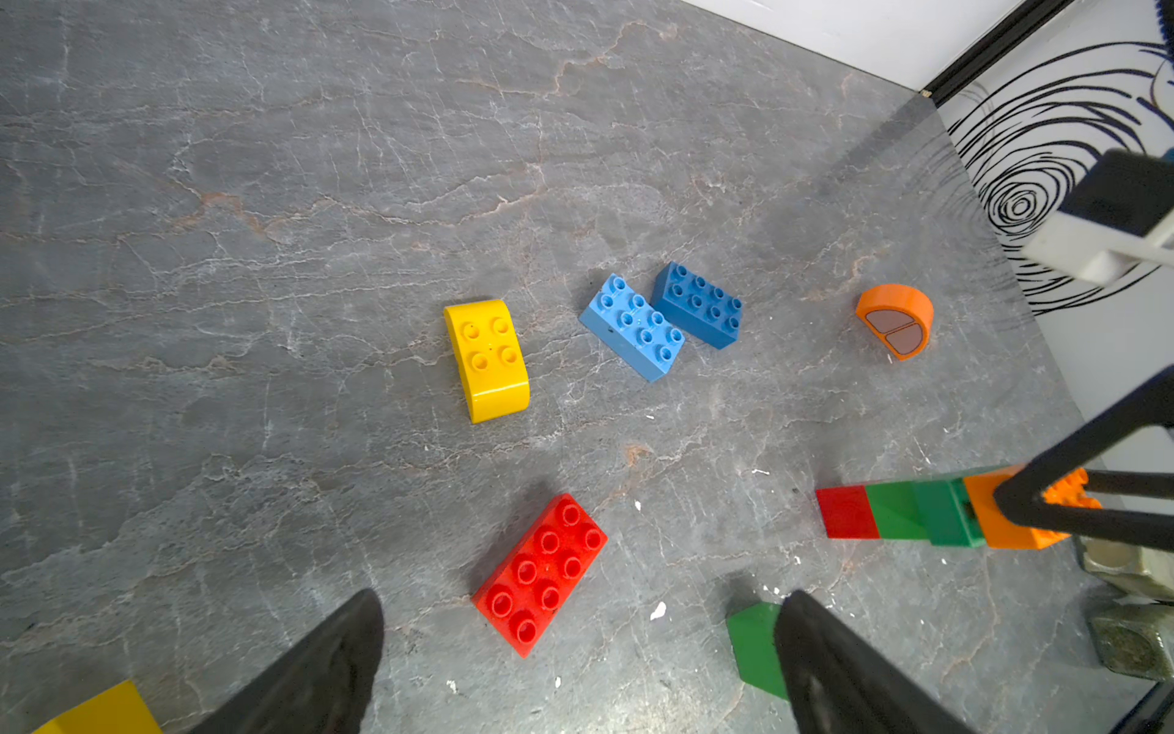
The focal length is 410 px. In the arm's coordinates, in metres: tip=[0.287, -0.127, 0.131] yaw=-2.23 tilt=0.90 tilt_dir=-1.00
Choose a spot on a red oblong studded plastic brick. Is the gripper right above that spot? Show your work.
Red oblong studded plastic brick: pixel (540, 572)
Where the gripper would land: (489, 570)
Error right in the image ≈ 0.022 m
Error up in the image ≈ -0.001 m
Image right, in the arm's axes = (cos(yaw), sin(yaw)) = (cos(-2.23), sin(-2.23)) = (-0.612, -0.790)
Image up, in the arm's axes = (-sin(yaw), cos(yaw)) = (0.790, -0.612)
Move = error right · image right + error up · image up = 0.022 · (-0.612, -0.790) + (-0.001) · (0.790, -0.612) = (-0.014, -0.017) m
Target = tip + move = (0.287, -0.127) + (-0.014, -0.017) = (0.273, -0.144) m
Length of the move = √((-0.014)² + (-0.017)²) = 0.022 m
Lined up (within 0.02 m)? 0.022 ≥ 0.02, so no
